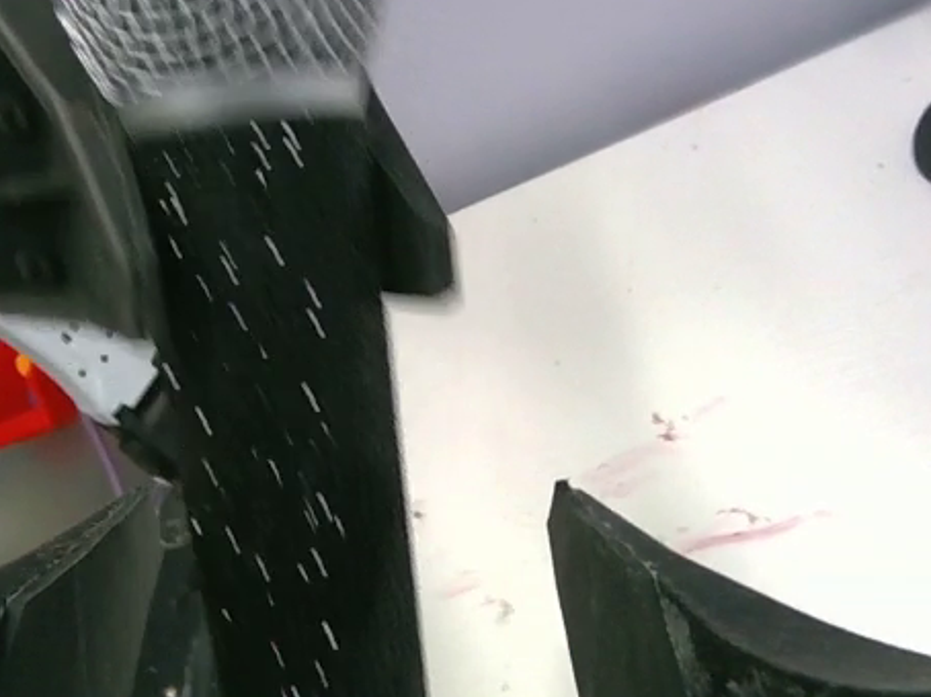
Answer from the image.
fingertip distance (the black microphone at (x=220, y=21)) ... 8 centimetres
